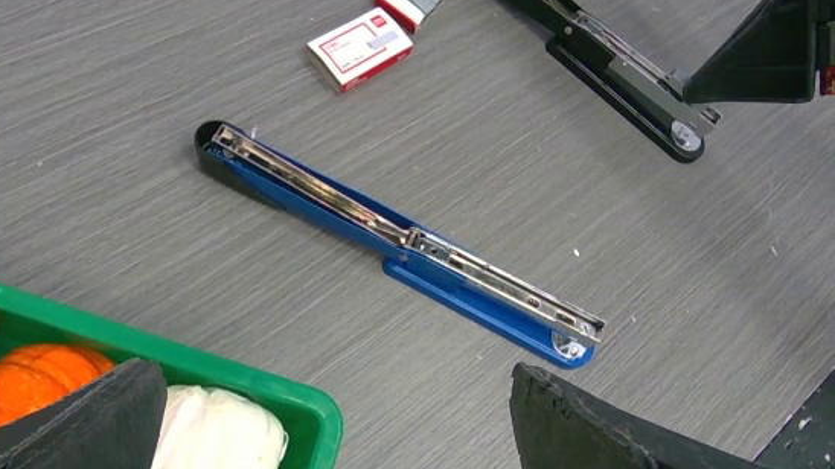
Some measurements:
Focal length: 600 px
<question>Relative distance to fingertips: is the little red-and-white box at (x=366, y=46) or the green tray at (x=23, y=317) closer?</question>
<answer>the green tray</answer>
